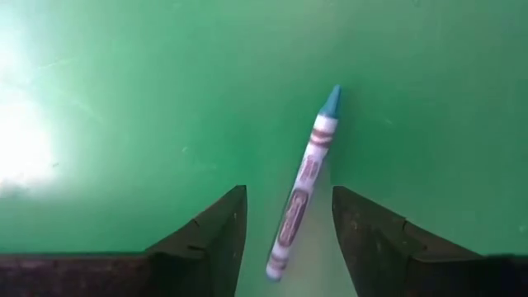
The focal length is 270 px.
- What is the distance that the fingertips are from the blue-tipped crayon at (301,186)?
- 0.6 cm
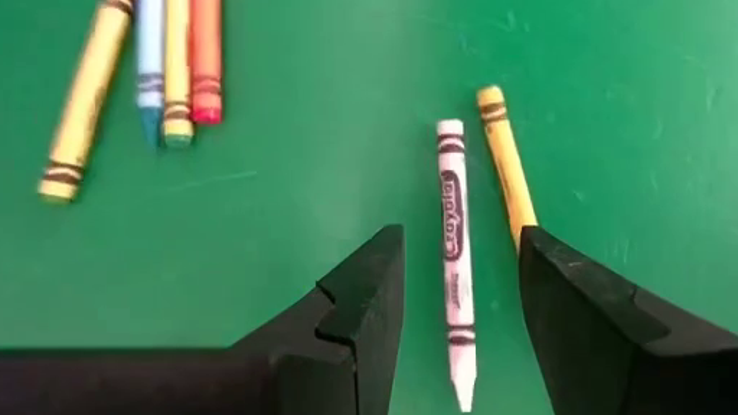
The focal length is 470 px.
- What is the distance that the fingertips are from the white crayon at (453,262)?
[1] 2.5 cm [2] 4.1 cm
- [2]
